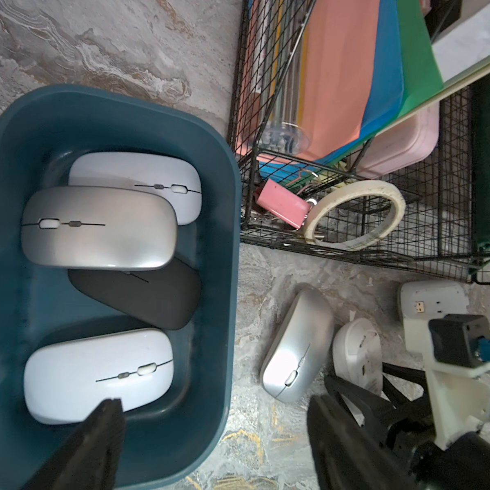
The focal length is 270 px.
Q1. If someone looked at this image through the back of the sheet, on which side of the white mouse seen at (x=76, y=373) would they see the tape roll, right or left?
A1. left

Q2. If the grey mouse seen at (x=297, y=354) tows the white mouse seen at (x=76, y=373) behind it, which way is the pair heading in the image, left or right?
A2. right

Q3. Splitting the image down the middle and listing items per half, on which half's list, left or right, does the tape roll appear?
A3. right

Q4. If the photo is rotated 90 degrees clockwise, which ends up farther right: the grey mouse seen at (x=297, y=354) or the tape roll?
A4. the tape roll

